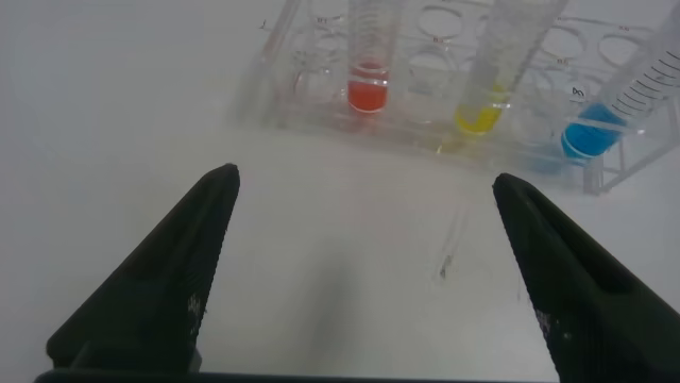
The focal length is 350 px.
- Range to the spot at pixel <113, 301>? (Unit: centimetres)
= 6.9
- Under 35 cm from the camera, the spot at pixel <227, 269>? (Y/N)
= Y
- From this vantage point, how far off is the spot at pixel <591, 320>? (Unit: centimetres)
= 7.3
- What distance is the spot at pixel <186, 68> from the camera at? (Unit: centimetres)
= 30.4
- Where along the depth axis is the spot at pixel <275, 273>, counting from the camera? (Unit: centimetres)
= 22.6
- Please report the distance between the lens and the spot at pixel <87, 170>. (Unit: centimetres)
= 26.3
